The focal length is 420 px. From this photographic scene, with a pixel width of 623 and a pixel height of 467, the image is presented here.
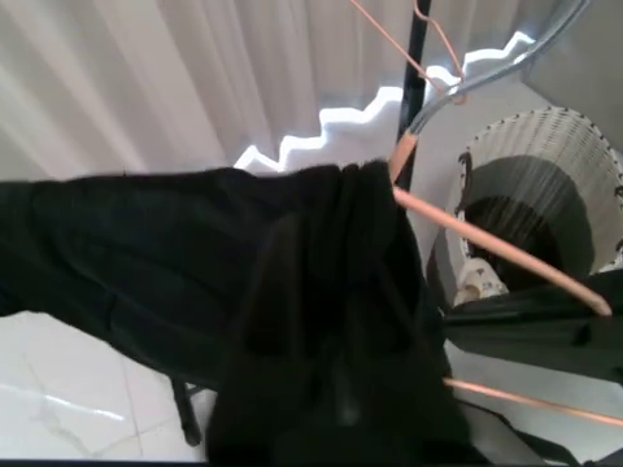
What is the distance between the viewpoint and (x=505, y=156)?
1105mm

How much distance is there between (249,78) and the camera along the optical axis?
1.378 meters

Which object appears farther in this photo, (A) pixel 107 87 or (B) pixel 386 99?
(B) pixel 386 99

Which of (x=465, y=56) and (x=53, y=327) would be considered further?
(x=465, y=56)

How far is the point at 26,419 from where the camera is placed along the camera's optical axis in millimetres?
1168

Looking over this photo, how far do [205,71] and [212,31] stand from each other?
0.455ft

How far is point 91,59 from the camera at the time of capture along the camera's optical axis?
3.524ft

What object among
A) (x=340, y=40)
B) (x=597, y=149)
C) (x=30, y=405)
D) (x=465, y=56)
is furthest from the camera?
(x=465, y=56)

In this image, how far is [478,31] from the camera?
171.6 centimetres

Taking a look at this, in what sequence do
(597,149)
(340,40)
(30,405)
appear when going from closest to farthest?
(597,149), (30,405), (340,40)

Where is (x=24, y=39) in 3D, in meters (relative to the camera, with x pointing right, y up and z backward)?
(-0.696, 0.472, -0.956)

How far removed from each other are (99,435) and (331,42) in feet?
4.688

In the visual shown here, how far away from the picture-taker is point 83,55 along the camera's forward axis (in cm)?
105.7

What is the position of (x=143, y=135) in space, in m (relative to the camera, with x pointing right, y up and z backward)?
(-0.565, 0.328, -1.365)

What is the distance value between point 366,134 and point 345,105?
0.532ft

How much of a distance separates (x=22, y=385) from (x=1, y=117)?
0.808 meters

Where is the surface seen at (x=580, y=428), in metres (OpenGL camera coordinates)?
(0.648, -0.474, -1.077)

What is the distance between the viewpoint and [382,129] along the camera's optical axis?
1614 mm

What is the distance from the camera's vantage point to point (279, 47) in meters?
1.341

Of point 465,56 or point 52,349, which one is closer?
point 52,349

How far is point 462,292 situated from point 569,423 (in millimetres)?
580

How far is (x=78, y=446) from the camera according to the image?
1125mm

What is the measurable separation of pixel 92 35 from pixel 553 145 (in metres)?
1.184
